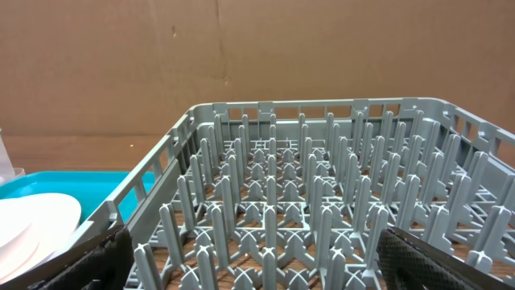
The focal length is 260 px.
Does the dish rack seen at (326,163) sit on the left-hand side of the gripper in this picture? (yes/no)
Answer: no
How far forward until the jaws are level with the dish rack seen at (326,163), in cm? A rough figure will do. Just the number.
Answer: 34
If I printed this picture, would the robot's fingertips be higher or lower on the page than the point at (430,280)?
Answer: higher
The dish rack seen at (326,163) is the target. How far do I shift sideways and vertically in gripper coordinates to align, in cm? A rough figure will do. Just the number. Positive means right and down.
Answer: 13, 16
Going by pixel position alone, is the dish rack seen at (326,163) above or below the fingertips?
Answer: above
